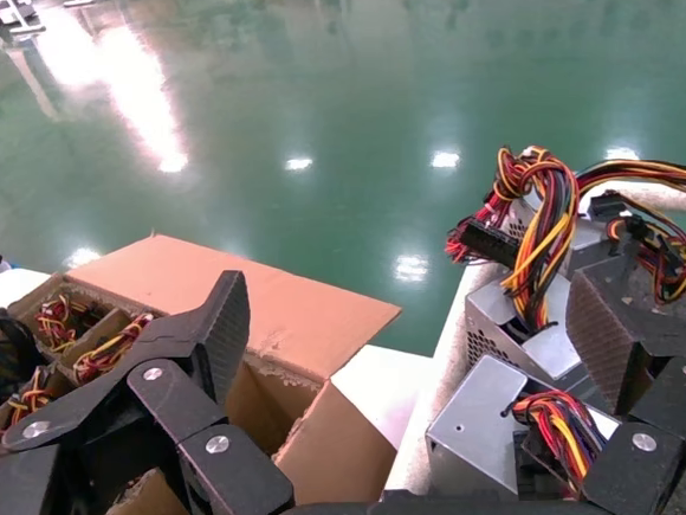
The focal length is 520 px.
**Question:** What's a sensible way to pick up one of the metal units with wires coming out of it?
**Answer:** Grip it by its metal casing rather than pulling on the wires, and keep the loose cables from snagging.

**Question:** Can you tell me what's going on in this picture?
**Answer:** Black gripper fingers reach over an open cardboard box on the left and metal power supplies with bundled colorful cables on the right, with a shiny green floor behind them.

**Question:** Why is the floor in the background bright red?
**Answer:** The floor isn't red; it's green and shiny, with lights reflecting off it.

**Question:** Tell me the distance between the camera and point (405, 239). No need to be exact.
**Answer:** 202 cm

